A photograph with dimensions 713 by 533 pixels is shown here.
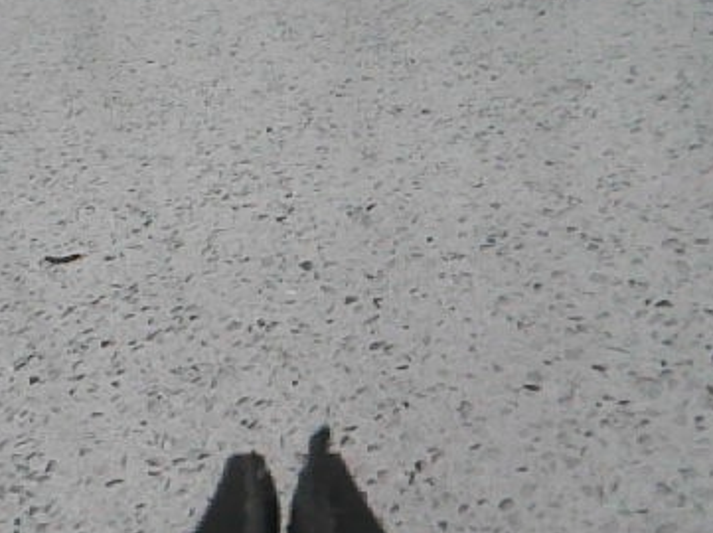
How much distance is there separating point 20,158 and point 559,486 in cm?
20.6

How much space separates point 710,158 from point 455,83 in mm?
79

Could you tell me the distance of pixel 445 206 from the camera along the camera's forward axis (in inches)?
9.18

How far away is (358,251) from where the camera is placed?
224mm

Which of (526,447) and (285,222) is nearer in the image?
(526,447)

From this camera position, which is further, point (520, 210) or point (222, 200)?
point (222, 200)

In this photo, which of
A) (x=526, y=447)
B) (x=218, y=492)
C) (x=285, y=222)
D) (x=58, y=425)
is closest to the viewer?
(x=218, y=492)

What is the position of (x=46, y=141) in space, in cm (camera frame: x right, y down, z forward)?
(-10.0, -4.0, 30.5)

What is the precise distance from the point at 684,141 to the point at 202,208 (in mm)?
120

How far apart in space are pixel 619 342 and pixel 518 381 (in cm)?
2.1

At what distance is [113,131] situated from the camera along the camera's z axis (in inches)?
11.86

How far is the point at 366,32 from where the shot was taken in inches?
12.79

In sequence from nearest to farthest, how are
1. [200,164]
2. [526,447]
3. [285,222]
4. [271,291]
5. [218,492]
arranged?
[218,492], [526,447], [271,291], [285,222], [200,164]

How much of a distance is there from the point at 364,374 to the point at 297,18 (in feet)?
0.63

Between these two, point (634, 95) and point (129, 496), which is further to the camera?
point (634, 95)

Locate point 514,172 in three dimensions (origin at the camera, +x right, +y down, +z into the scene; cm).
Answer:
(3.8, -2.3, 23.9)

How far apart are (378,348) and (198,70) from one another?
167mm

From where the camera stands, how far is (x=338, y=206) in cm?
24.2

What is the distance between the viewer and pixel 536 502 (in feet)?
0.53

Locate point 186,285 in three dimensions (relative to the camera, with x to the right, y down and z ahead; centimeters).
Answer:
(-4.0, 0.4, 22.6)

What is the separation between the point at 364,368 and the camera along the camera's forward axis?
19.3cm

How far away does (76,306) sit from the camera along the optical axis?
0.23 meters

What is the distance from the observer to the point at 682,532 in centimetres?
15.2
